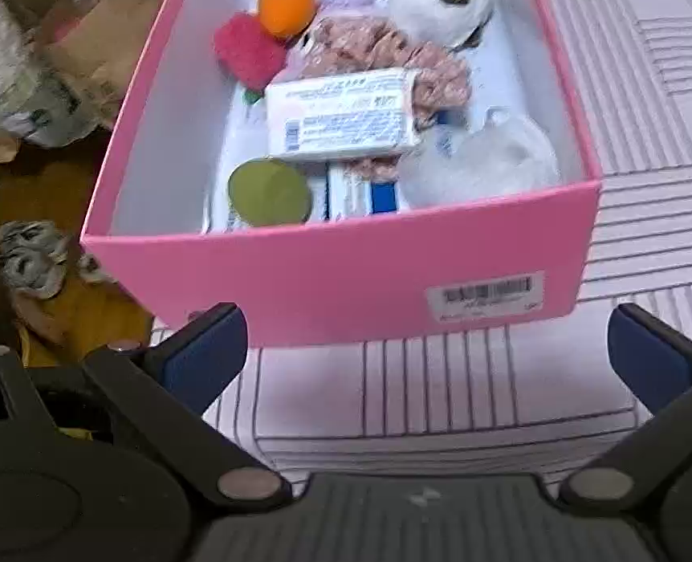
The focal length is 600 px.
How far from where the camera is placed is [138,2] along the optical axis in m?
1.016

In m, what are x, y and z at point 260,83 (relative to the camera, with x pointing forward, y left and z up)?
(0.381, 0.059, 0.129)

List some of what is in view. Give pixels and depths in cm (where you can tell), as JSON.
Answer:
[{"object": "floral scrunchie", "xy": [391, 57], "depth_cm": 31.6}, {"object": "white packet", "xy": [343, 117], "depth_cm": 29.8}, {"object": "pink box", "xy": [335, 274], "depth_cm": 23.8}, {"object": "floor", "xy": [91, 312], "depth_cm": 120.4}, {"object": "orange ball", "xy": [288, 5], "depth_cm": 35.9}, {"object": "clear bag", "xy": [487, 157]}]

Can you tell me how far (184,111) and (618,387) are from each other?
275 mm

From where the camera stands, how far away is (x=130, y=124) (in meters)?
0.271

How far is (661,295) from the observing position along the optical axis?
27.4 cm

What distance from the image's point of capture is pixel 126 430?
0.084 metres

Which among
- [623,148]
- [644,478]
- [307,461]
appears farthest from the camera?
[623,148]

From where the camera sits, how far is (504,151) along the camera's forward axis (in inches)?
10.51

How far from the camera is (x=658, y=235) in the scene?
28.9 cm

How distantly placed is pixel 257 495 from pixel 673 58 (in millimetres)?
399

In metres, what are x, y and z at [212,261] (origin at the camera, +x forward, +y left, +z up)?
(0.233, 0.053, 0.007)

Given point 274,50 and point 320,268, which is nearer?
point 320,268

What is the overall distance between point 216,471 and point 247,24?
359mm

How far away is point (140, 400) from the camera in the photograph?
0.288 feet

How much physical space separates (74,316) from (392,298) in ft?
3.715

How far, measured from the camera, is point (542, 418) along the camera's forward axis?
0.263 metres

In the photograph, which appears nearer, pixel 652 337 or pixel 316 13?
pixel 652 337
